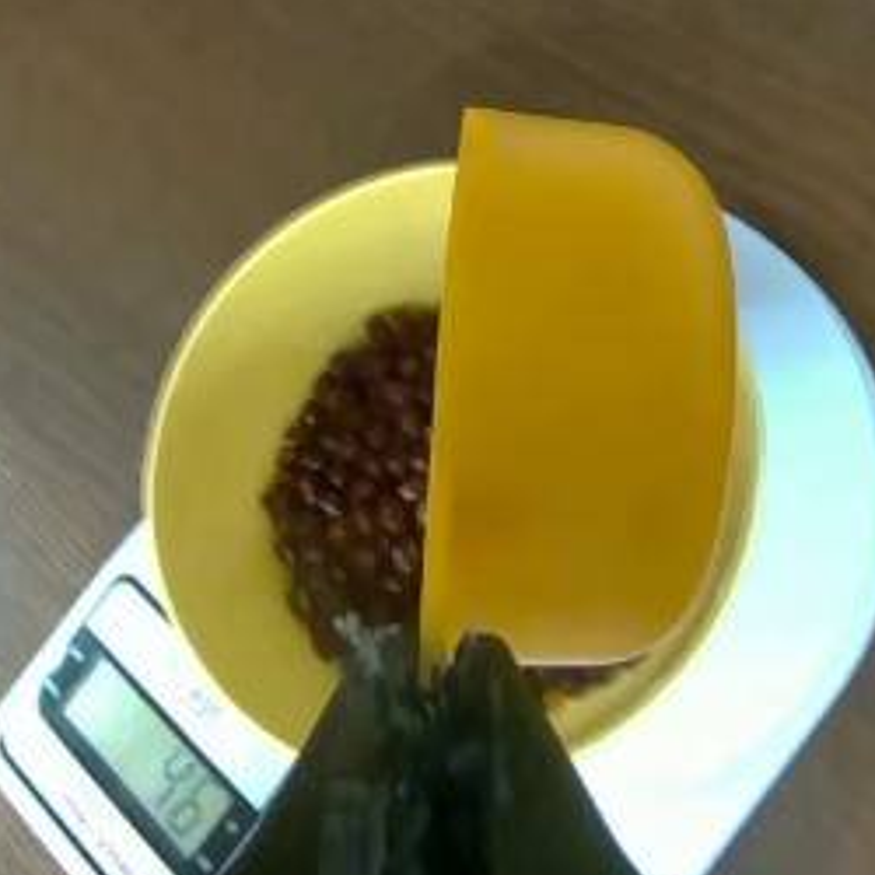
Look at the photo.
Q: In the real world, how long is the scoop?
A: Looks like 0.057 meters.
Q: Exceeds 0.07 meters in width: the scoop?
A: No
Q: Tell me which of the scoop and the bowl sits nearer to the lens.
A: the scoop
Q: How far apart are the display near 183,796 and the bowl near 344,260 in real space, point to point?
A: I'd say 0.132 meters.
